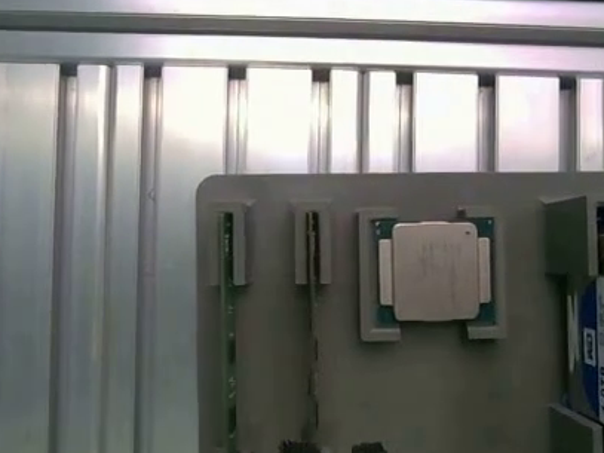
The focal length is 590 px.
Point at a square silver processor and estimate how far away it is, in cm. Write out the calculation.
Position in the image: (434, 251)
Edge pixels: (435, 223), (435, 321)
Apparent size = 321 − 223 = 98 px
Actual size ≈ 4.3 cm
Depth = focal length × actual size ÷ apparent size = 590 × 4.3 ÷ 98 = 25.9 cm
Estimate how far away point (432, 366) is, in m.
0.266
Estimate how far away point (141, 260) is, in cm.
27.3
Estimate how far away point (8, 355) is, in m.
0.270
